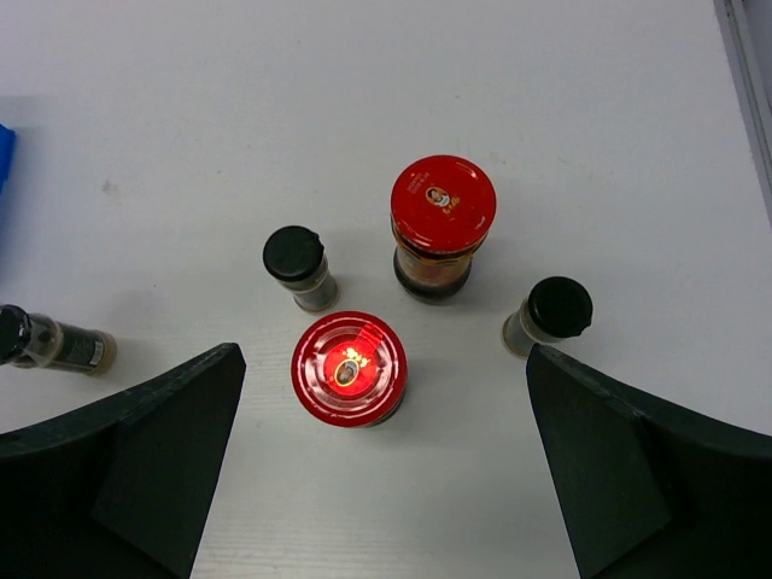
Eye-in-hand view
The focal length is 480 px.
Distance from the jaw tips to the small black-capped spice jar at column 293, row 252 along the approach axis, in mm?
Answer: Approximately 145 mm
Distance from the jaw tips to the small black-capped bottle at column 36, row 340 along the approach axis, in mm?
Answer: Approximately 99 mm
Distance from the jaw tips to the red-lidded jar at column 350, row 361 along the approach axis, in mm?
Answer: Approximately 62 mm
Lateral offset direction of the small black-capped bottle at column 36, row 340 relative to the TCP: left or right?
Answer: Left
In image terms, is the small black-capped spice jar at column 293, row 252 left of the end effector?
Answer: Yes
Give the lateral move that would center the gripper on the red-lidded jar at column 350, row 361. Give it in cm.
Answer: Left: 1.8 cm
